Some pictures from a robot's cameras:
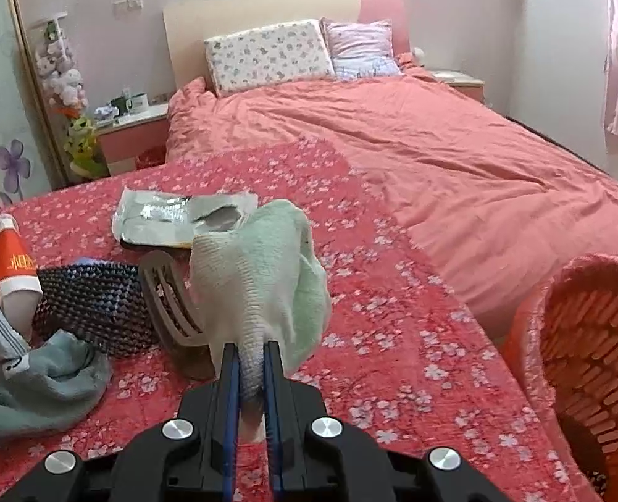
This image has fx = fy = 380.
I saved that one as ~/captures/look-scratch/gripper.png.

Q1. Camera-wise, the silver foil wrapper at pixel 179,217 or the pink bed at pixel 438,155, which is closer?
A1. the silver foil wrapper

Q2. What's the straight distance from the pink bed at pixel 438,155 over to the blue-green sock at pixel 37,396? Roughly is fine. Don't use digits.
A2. one thousand one hundred thirteen millimetres

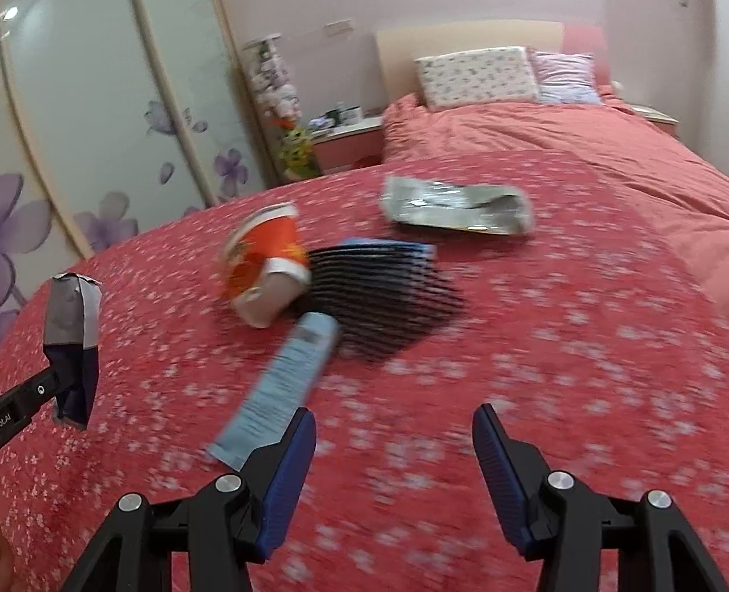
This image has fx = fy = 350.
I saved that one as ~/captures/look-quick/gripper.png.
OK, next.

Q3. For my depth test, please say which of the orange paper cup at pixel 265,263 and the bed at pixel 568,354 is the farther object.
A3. the orange paper cup

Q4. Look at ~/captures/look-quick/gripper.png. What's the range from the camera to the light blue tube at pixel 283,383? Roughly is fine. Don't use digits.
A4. one hundred seventy-eight millimetres

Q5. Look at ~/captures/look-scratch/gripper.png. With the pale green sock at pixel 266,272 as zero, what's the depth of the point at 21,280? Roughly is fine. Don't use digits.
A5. sixty-six millimetres

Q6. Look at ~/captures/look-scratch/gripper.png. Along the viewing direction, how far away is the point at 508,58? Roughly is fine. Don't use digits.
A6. two thousand three hundred ninety-nine millimetres

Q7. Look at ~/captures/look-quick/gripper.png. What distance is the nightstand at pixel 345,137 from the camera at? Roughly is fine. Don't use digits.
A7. one thousand seven hundred sixty-two millimetres

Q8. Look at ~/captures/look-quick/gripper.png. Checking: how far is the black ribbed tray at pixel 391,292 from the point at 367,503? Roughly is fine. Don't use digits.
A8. one hundred twenty-two millimetres

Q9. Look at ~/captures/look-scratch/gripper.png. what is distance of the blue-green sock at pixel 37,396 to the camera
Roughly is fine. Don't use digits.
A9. one hundred fifty-eight millimetres

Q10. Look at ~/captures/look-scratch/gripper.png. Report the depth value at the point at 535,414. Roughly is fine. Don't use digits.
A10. one hundred sixty-six millimetres

